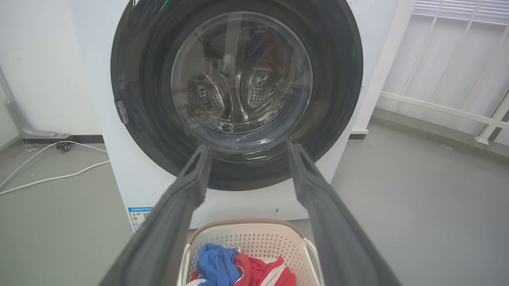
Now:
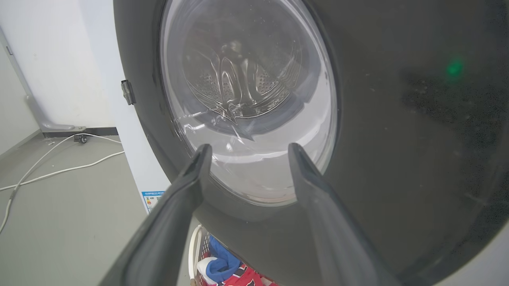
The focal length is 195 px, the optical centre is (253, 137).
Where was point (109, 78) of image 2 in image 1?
[99, 94]
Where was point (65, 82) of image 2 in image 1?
[50, 87]
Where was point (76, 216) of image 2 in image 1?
[57, 230]
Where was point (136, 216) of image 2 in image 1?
[120, 231]
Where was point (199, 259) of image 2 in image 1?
[188, 280]
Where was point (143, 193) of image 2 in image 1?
[129, 208]
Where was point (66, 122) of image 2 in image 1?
[48, 128]
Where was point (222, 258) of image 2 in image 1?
[211, 278]
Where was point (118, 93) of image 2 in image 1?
[108, 108]
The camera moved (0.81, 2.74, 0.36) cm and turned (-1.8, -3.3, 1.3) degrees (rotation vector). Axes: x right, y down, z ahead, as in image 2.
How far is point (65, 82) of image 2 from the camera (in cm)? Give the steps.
In image 1: (50, 87)
Lens distortion: too large to triangulate
Estimated depth: about 88.4 cm
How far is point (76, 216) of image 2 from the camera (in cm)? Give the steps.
In image 1: (57, 230)
Lens distortion: too large to triangulate
Estimated depth: about 63.9 cm
